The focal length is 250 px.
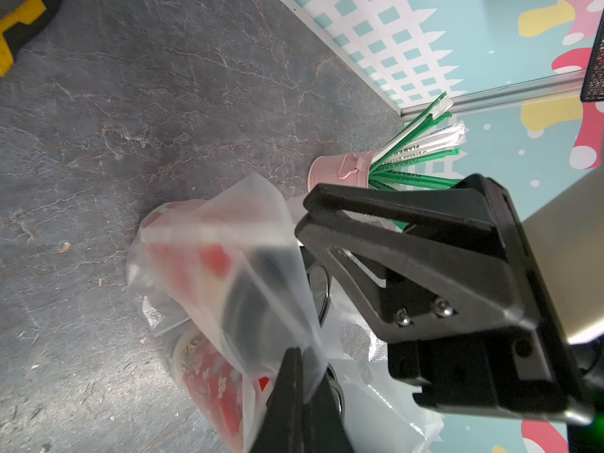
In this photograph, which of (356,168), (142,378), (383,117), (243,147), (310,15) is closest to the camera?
(142,378)

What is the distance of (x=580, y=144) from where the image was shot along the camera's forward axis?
53.7 cm

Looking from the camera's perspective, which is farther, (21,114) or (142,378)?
(142,378)

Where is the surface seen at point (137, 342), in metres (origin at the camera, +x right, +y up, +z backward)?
(-0.167, -0.111, -0.258)

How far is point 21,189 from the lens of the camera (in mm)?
188

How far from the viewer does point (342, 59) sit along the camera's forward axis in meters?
0.483

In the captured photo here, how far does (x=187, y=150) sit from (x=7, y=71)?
134mm

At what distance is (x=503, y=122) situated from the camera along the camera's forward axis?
0.622 meters

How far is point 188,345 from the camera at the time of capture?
0.271m

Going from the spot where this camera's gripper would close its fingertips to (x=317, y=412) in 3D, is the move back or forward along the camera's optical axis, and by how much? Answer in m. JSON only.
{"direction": "back", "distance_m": 0.030}

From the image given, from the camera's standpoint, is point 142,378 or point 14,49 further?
point 142,378

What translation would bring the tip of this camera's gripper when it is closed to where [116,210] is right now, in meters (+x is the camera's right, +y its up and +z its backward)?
(-0.173, 0.062, -0.137)

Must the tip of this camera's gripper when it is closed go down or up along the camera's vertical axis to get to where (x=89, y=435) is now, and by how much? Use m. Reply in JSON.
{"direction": "down", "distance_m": 0.131}

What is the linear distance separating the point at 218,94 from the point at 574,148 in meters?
0.723

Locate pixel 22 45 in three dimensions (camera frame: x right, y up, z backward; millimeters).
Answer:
(-204, 124, -178)

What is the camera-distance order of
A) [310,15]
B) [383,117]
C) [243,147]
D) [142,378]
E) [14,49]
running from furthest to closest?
[383,117] > [310,15] > [243,147] > [142,378] > [14,49]

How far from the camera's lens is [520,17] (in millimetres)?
410

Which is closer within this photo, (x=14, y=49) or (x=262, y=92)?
(x=14, y=49)

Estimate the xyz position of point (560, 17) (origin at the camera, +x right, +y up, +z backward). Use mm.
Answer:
(417, 317, -405)

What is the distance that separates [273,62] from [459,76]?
0.472m

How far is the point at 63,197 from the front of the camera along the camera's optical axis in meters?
0.206

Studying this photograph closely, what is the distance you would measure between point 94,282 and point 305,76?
1.265 feet

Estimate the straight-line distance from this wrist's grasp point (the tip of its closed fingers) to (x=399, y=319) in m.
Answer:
0.047

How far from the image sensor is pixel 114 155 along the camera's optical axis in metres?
0.229

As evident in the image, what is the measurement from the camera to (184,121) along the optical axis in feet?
0.893

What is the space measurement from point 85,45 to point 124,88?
36mm

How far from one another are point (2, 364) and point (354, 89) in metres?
0.596
